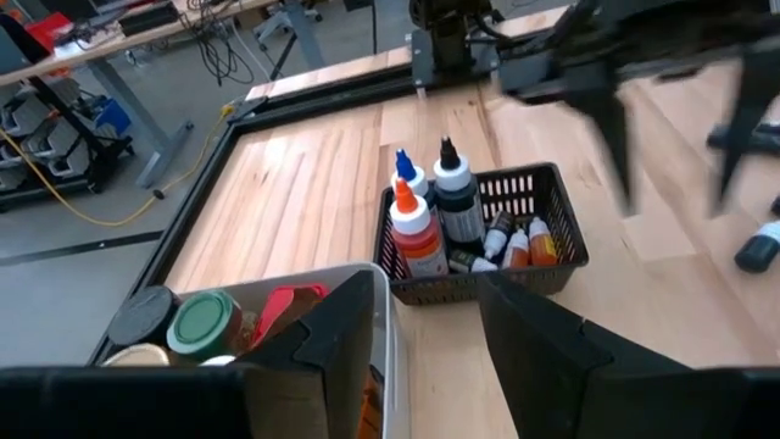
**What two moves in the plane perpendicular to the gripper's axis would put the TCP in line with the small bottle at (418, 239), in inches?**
Right 0.3 in, down 2.1 in.

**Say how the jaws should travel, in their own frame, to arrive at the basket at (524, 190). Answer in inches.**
Right 4.2 in, down 1.5 in, forward 9.6 in.

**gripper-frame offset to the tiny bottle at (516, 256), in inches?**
Right 3.5 in, down 3.1 in, forward 7.6 in.

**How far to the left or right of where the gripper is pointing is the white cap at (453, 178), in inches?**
Right 1.4 in.

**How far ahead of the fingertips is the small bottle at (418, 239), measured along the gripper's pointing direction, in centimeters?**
16.9 cm.

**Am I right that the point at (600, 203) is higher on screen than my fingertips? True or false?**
True.

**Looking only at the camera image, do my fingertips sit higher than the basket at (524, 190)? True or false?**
False.

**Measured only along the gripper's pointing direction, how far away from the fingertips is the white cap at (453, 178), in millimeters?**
193 mm.

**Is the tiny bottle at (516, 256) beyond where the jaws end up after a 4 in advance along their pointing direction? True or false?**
True.

